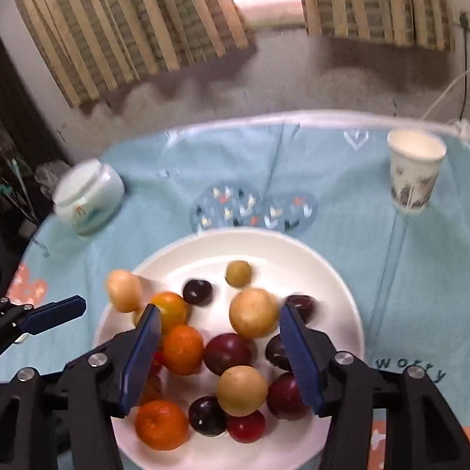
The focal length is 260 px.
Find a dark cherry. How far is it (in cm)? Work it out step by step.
Location: (198, 292)
Opposite edges: (182, 290), (212, 293)
Apparent size = √((212 - 182)² + (293 - 290)²) = 30 px
Actual size ≈ 3.0 cm
Depth = focal length · actual size / apparent size = 260 · 3.0 / 30 = 26.0 cm
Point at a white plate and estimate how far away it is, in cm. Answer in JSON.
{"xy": [211, 464], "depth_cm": 15.4}
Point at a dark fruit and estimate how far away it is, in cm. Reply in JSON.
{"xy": [207, 417], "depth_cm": 16.5}
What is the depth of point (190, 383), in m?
0.213
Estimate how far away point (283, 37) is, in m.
0.619
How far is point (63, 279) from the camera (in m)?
0.366
